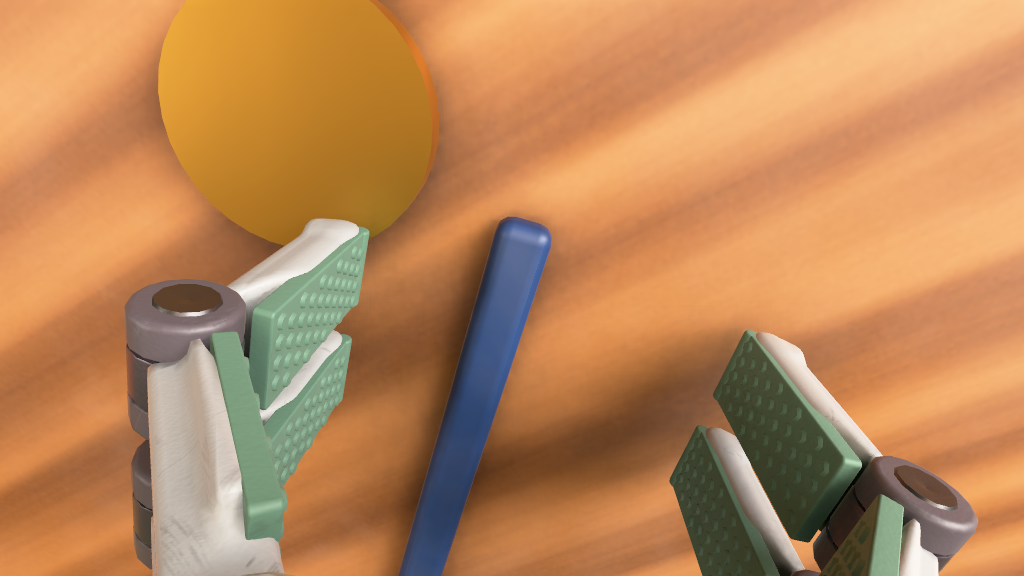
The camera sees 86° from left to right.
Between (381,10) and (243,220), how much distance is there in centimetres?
5.8

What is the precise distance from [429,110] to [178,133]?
5.7 centimetres

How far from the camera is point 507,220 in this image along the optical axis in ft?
0.422

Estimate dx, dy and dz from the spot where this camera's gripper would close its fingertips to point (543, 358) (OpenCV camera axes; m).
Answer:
(0.004, -0.003, 0.017)

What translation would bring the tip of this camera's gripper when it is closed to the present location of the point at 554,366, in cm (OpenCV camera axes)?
(0.7, -0.1, 1.8)

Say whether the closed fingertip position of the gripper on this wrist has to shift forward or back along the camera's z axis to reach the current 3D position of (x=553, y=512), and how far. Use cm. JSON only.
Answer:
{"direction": "forward", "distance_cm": 4.0}

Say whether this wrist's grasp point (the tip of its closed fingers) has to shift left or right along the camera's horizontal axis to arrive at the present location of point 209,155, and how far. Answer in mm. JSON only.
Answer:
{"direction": "left", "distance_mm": 73}

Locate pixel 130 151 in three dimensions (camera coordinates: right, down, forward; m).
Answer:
(-0.093, -0.033, 0.133)

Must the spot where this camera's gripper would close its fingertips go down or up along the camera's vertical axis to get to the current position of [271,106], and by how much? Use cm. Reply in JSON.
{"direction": "up", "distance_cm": 6.2}

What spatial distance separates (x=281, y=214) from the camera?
0.128 m

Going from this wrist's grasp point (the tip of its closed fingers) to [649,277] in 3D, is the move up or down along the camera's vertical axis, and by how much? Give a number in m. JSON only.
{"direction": "up", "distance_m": 0.026}

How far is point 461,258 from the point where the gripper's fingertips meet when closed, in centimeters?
3.6

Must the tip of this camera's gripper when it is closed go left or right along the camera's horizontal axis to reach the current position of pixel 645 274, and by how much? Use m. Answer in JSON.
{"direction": "right", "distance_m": 0.029}

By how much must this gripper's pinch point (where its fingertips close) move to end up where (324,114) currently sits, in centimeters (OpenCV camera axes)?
(-4.6, -6.1, -1.6)

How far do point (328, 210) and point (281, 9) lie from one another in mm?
42

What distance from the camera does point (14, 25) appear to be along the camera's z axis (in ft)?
0.402

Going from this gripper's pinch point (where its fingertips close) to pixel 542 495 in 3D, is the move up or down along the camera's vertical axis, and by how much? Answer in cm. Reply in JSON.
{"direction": "down", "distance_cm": 4.2}

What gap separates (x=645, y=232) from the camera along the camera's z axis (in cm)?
13.5

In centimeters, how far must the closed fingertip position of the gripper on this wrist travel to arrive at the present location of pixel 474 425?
2.6

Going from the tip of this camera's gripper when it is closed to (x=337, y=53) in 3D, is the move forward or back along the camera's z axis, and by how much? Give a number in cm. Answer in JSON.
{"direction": "back", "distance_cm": 2.1}
